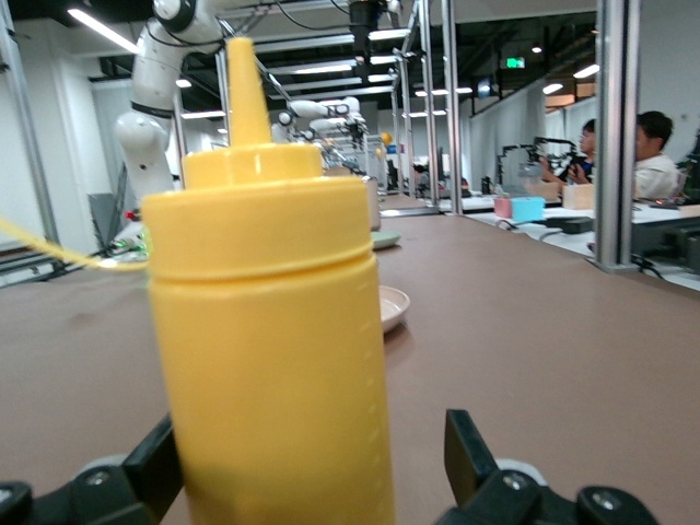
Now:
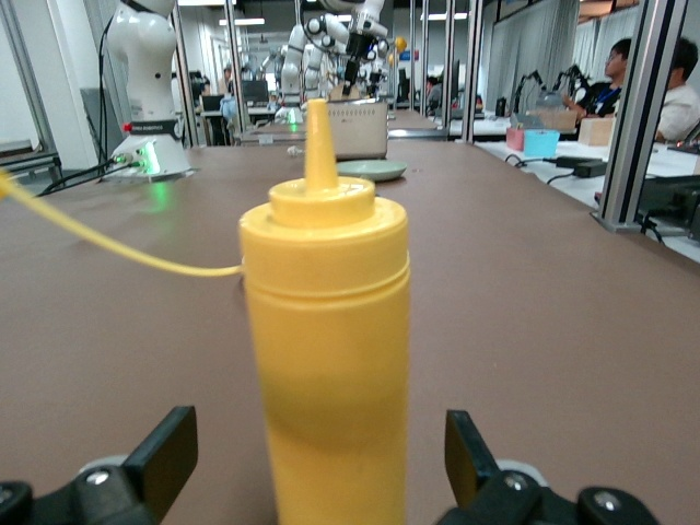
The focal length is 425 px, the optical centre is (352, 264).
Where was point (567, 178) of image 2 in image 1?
[557, 235]
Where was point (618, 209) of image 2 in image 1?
[612, 252]
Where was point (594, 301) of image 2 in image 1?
[603, 329]
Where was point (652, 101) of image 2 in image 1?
[625, 148]
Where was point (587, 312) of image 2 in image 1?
[598, 339]
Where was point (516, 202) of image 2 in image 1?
[511, 256]
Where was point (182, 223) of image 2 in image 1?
hidden
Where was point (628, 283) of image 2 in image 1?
[635, 313]
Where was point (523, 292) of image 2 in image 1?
[529, 327]
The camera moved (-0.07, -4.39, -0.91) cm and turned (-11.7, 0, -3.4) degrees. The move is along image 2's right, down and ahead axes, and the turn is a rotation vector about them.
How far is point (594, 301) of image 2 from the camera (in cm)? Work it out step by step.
Same point in image 1: (603, 329)
Lens distortion: small
Corrected for the turn = (603, 329) rotated by (11.7, 0, 3.4) degrees = (598, 256)
Disparity in y = 256 − 301 = -45 px
Pixels from centre = 256 − 264 = -8 px
Depth = (focal length × move down − pixels from centre × move ahead) / disparity = (425 × (-4.39) − (-8) × (-0.91)) / (-45) = (-1865.75 − 7.28) / (-45) = -1873.03 / (-45) = 41.6 cm
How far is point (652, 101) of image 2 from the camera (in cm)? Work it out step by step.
Same point in image 1: (625, 148)
Lens distortion: small
Corrected for the turn = (625, 148) rotated by (11.7, 0, 3.4) degrees = (656, 66)
Disparity in y = 66 − 101 = -35 px
Pixels from centre = 66 − 264 = -198 px
Depth = (focal length × move down − pixels from centre × move ahead) / disparity = (425 × (-4.39) − (-198) × (-0.91)) / (-35) = (-1865.75 − 180.18) / (-35) = -2045.93 / (-35) = 58.5 cm
